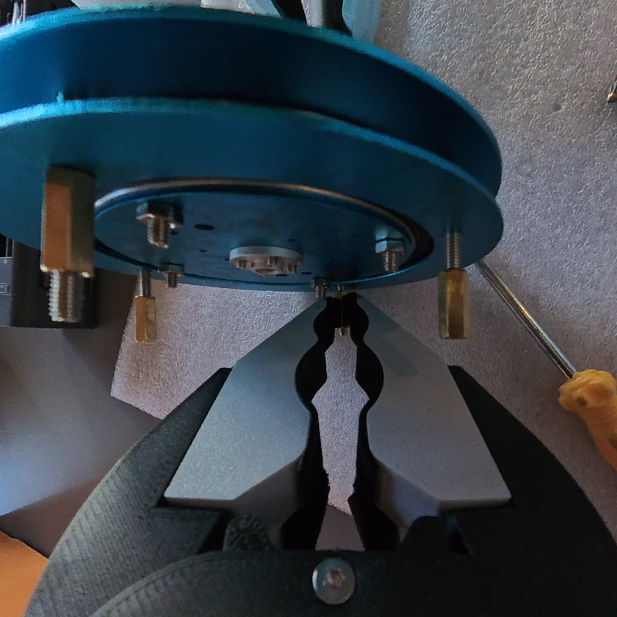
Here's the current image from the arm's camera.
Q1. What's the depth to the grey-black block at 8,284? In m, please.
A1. The grey-black block at 8,284 sits about 0.187 m away.

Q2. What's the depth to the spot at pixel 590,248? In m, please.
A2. The spot at pixel 590,248 sits about 0.116 m away.

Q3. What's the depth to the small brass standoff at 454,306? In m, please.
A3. The small brass standoff at 454,306 sits about 0.076 m away.

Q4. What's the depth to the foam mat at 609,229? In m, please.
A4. The foam mat at 609,229 sits about 0.115 m away.

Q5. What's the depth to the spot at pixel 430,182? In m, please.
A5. The spot at pixel 430,182 sits about 0.061 m away.

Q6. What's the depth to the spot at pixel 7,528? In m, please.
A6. The spot at pixel 7,528 sits about 0.241 m away.

